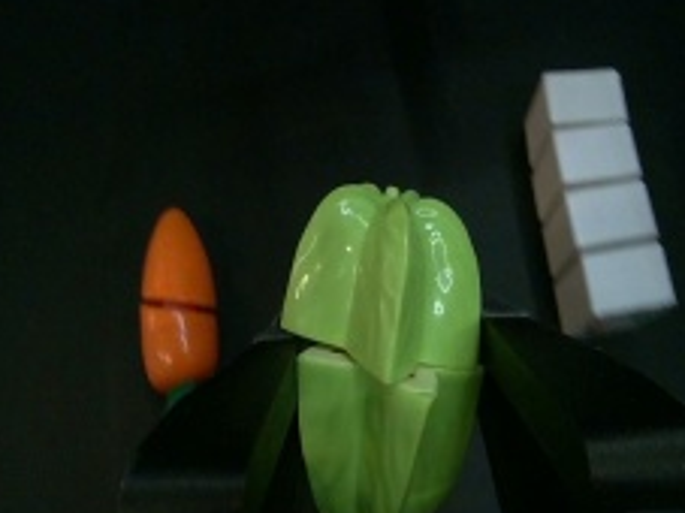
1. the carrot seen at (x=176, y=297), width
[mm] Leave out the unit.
33
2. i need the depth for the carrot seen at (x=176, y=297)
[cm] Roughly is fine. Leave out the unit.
21
